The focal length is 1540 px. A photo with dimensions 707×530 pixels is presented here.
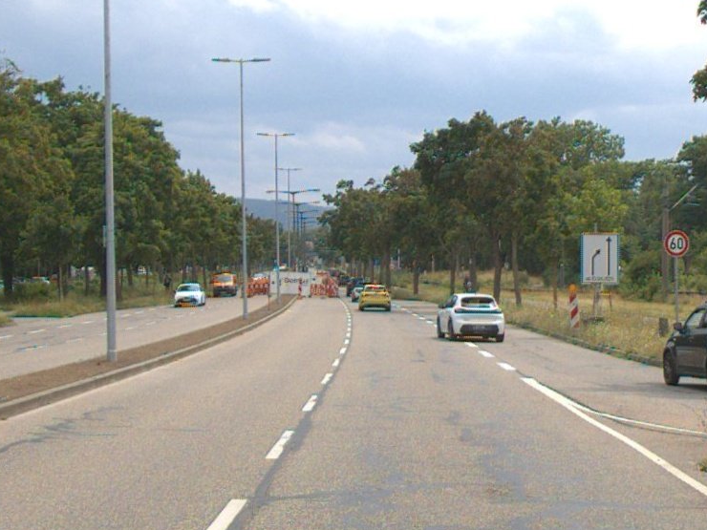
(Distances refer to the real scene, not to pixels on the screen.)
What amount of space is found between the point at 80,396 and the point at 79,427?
14.8ft

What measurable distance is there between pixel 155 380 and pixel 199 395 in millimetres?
3423

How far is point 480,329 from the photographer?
47.3 meters

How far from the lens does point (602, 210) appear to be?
5301 cm

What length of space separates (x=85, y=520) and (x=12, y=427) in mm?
7437

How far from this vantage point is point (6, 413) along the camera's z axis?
1839 cm

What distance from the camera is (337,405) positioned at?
69.7 feet

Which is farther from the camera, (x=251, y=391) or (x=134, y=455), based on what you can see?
(x=251, y=391)

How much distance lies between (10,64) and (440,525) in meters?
62.5

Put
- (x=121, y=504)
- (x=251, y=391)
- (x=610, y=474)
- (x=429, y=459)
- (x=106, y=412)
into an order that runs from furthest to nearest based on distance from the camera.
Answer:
(x=251, y=391)
(x=106, y=412)
(x=429, y=459)
(x=610, y=474)
(x=121, y=504)

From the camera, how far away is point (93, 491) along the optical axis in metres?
12.0

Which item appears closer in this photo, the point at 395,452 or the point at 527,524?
the point at 527,524

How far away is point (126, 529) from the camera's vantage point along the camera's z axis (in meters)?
10.1

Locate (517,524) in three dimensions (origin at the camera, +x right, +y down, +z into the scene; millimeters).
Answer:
(1105, 1669, 10302)

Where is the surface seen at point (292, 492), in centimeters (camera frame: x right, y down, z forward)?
(-47, 168, 1198)

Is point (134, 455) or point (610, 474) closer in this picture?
point (610, 474)

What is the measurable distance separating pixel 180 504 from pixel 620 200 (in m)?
44.1

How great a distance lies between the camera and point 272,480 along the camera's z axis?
12.5m

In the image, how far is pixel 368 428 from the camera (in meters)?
17.9

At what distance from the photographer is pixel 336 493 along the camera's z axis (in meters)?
11.9

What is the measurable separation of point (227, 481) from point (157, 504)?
4.71ft

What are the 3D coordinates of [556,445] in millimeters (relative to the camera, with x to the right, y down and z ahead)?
(2063, 1753, 15582)

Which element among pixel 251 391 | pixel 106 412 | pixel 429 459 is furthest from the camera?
pixel 251 391
